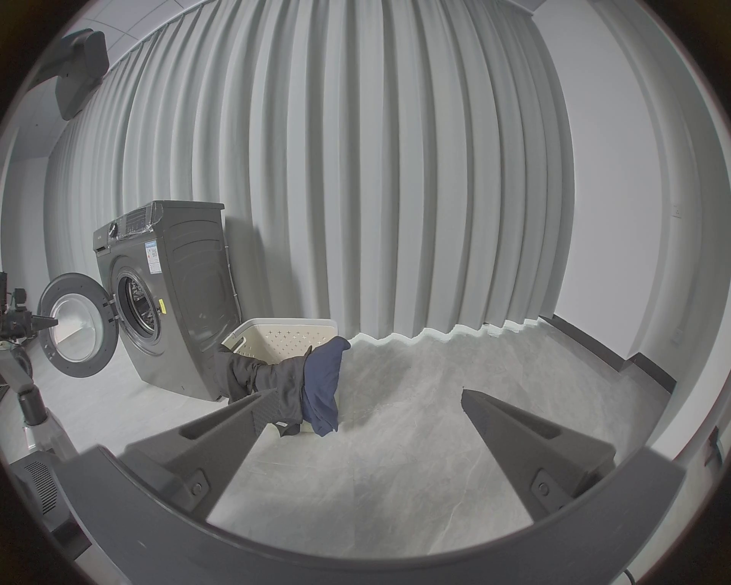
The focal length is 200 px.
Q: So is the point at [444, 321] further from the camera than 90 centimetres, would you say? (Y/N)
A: Y.
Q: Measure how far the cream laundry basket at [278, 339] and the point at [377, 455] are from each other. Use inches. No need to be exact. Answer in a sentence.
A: In the real scene, the cream laundry basket at [278, 339] and the point at [377, 455] are separated by 22 inches, point to point.
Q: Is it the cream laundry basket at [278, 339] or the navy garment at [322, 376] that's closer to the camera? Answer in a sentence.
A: Out of the cream laundry basket at [278, 339] and the navy garment at [322, 376], closest to the camera is the navy garment.
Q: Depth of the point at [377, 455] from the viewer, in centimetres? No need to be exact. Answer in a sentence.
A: From the viewpoint of this photo, the point at [377, 455] is 54 centimetres away.
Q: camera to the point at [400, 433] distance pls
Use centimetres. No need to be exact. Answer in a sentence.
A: Measured from the camera, the point at [400, 433] is 61 centimetres away.
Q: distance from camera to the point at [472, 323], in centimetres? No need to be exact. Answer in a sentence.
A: The point at [472, 323] lies at roughly 122 centimetres from the camera.
